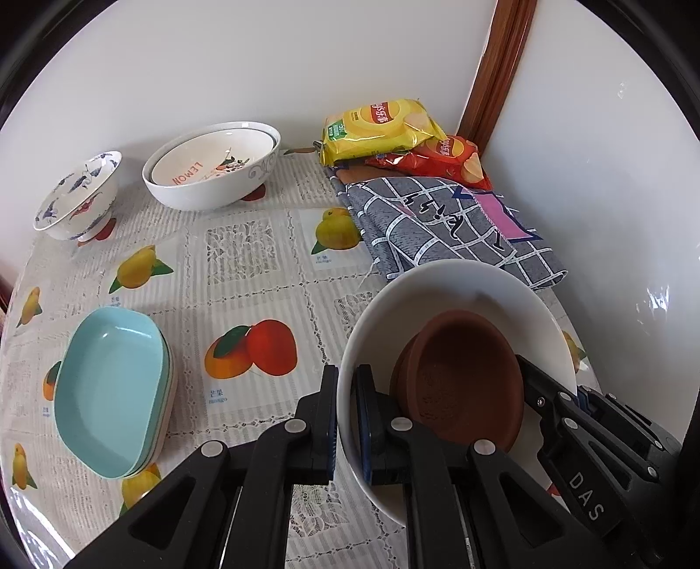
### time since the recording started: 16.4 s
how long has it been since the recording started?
it's been 16.4 s since the recording started.

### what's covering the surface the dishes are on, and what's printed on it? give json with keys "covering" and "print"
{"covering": "tablecloth", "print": "fruit"}

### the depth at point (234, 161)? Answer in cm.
35.1 centimeters

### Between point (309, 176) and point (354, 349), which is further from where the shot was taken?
point (309, 176)

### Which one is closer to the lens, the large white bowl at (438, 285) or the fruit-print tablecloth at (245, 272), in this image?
the large white bowl

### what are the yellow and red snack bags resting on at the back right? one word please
cloth

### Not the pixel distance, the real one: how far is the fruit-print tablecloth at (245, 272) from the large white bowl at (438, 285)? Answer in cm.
20.6 centimeters

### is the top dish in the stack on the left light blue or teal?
yes, it is

